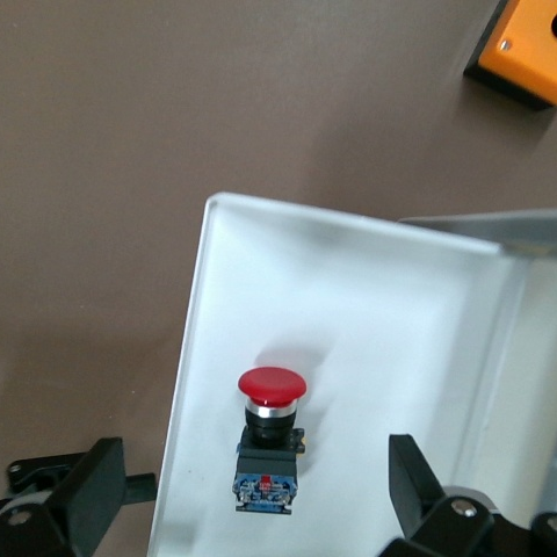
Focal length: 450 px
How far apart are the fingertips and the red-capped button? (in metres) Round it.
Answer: 0.08 m
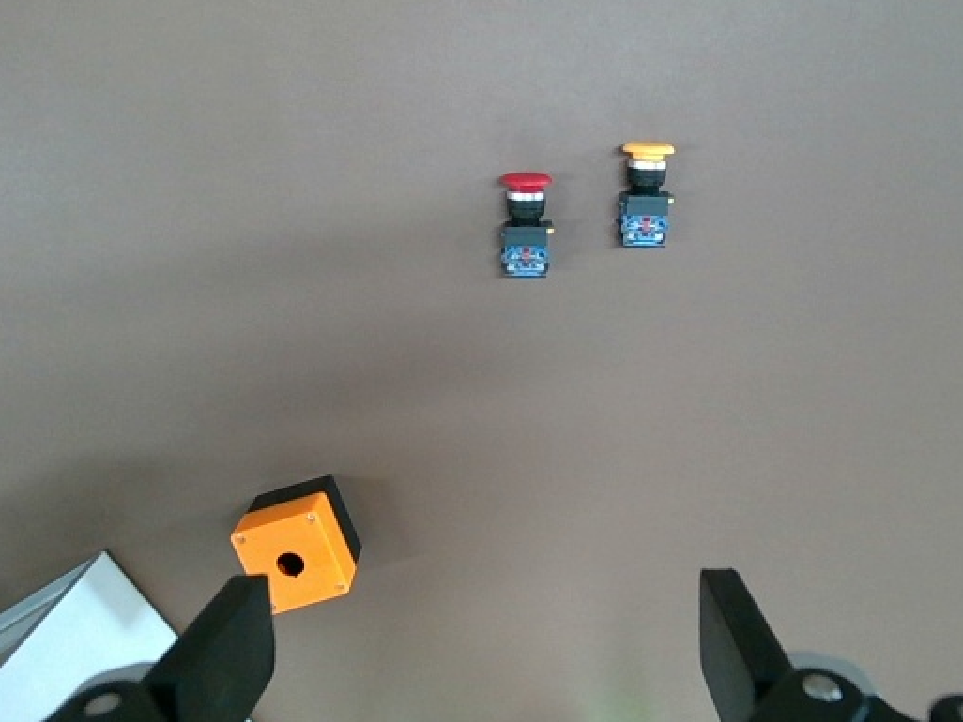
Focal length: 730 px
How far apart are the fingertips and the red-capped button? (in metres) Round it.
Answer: 0.41 m
